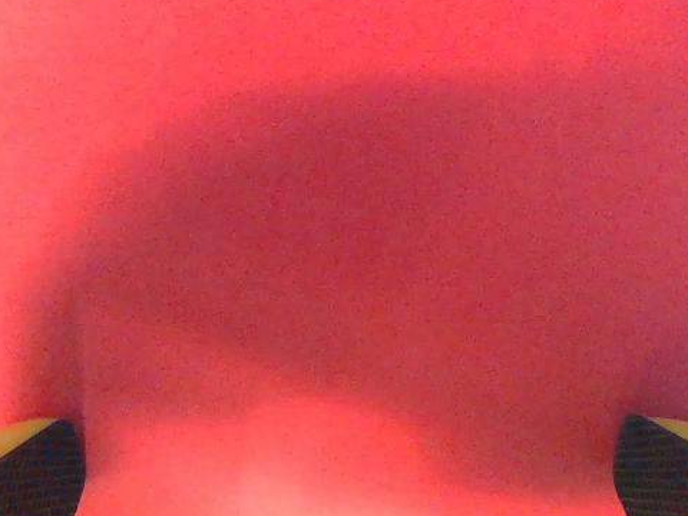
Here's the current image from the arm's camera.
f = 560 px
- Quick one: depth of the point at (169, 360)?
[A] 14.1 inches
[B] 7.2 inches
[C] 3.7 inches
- [C] 3.7 inches
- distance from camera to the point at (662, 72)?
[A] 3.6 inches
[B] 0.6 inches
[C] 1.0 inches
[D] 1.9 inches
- [A] 3.6 inches
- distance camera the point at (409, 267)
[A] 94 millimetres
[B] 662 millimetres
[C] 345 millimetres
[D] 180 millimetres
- [A] 94 millimetres
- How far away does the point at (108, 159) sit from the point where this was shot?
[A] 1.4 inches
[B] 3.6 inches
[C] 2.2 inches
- [B] 3.6 inches
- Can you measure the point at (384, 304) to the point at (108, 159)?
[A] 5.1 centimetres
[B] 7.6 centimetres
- [A] 5.1 centimetres
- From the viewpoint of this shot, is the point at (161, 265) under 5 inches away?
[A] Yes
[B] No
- [A] Yes
